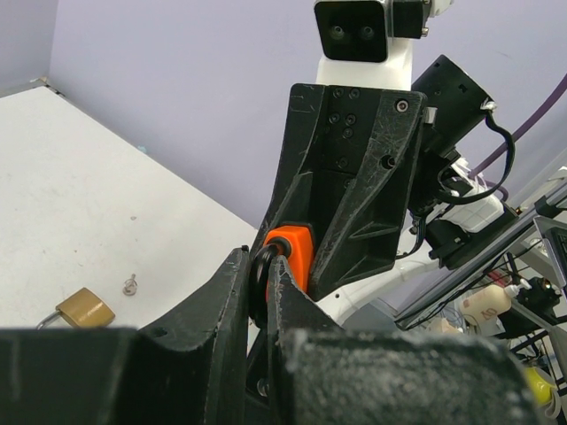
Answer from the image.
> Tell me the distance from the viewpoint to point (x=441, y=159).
30.8 centimeters
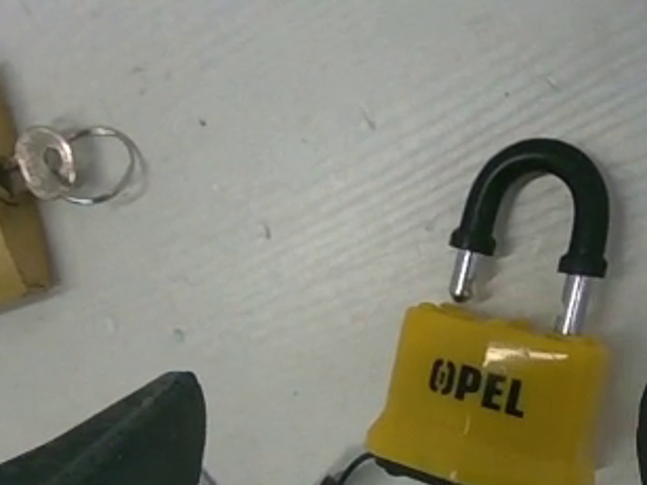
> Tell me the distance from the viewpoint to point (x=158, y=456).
12.7 centimeters
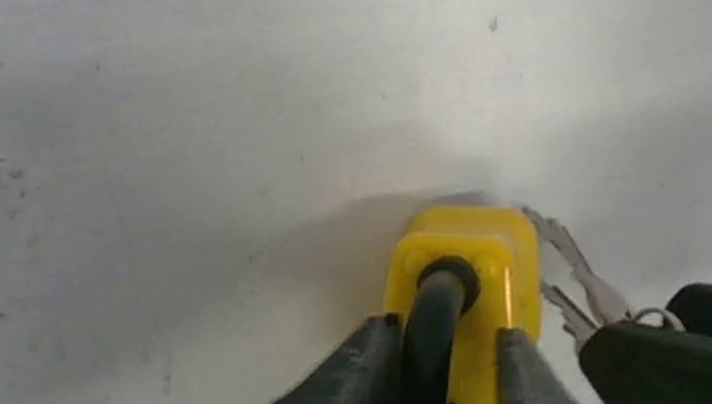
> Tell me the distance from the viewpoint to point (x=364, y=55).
17.1 centimeters
